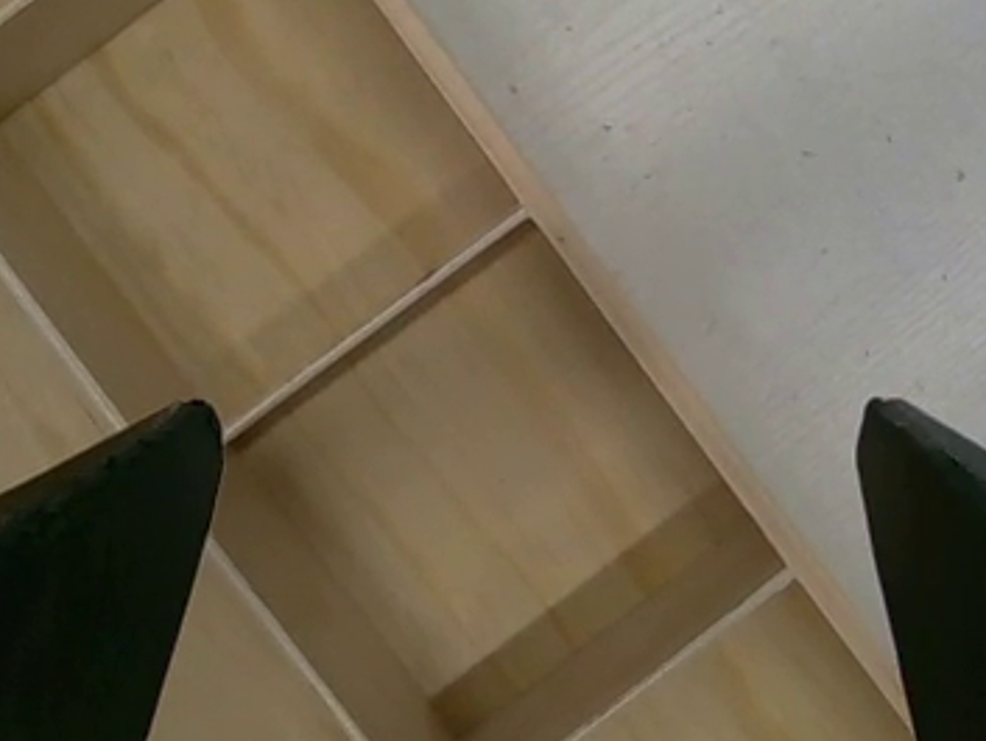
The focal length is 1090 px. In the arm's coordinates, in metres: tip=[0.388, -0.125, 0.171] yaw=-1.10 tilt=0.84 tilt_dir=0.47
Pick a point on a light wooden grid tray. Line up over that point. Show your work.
Light wooden grid tray: pixel (76, 135)
Where the gripper would land: (564, 322)
Gap right in the image ≈ -0.132 m
Gap up in the image ≈ 0.050 m
Image right, in the arm's axes = (cos(yaw), sin(yaw)) = (cos(-1.10), sin(-1.10)) = (0.454, -0.891)
Image up, in the arm's axes = (-sin(yaw), cos(yaw)) = (0.891, 0.454)
Move = gap right × image right + gap up × image up = -0.132 × (0.454, -0.891) + 0.050 × (0.891, 0.454) = (-0.015, 0.140) m
Goal = tip + move = (0.388, -0.125) + (-0.015, 0.140) = (0.373, 0.015) m
Distance to move = √((-0.015)² + 0.140²) = 0.141 m
Lined up before moving (within 0.02 m)? 0.141 ≥ 0.02, so no
